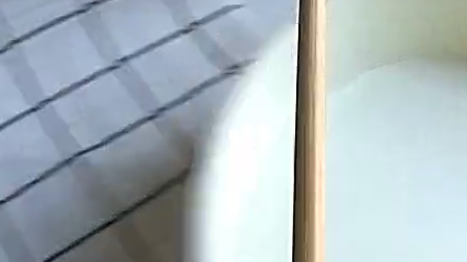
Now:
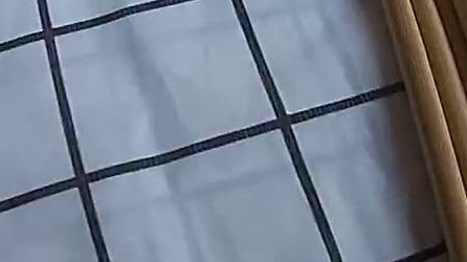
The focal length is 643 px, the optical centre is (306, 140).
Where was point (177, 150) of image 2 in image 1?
out of view
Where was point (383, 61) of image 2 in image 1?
out of view
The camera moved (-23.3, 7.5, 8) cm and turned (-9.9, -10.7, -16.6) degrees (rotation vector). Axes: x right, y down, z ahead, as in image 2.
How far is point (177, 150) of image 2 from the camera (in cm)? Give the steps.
Same point in image 1: out of view, so can't triangulate
Depth ≈ 14.0 cm
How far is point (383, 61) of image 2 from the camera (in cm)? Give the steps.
Same point in image 1: out of view, so can't triangulate
Depth ≈ 15.4 cm
